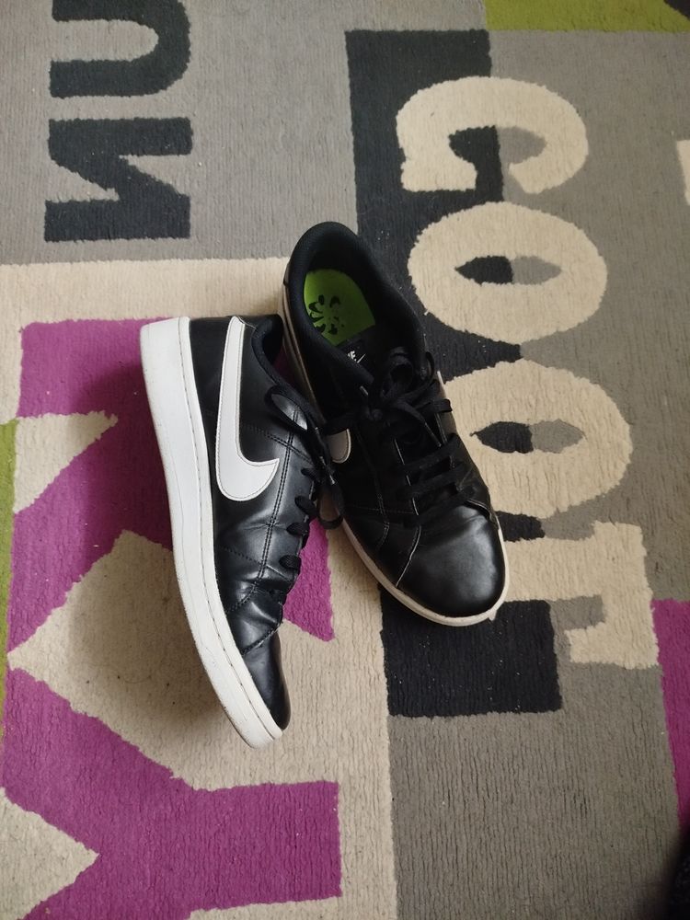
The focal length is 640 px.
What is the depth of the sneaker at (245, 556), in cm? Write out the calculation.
Edge pixels: (212, 316), (281, 736)
True size parallel to the image plane ≈ 28.4 cm
Size in the image = √((281 - 212)² + (736 - 316)²) = 426 px
Depth = focal length × true size / size in the image = 640 × 28.4 / 426 = 42.7 cm
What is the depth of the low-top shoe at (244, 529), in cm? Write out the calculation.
Edge pixels: (210, 317), (279, 737)
True size parallel to the image plane ≈ 28.5 cm
Size in the image = √((279 - 210)² + (737 - 317)²) = 426 px
Depth = focal length × true size / size in the image = 640 × 28.5 / 426 = 42.8 cm
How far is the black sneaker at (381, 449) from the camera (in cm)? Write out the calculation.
Edge pixels: (307, 231), (470, 626)
True size parallel to the image plane ≈ 29.5 cm
Size in the image = √((470 - 307)² + (626 - 231)²) = 427 px
Depth = focal length × true size / size in the image = 640 × 29.5 / 427 = 44.2 cm
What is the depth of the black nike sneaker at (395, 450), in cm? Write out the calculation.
Edge pixels: (307, 229), (469, 625)
True size parallel to the image plane ≈ 29.5 cm
Size in the image = √((469 - 307)² + (625 - 229)²) = 428 px
Depth = focal length × true size / size in the image = 640 × 29.5 / 428 = 44.1 cm
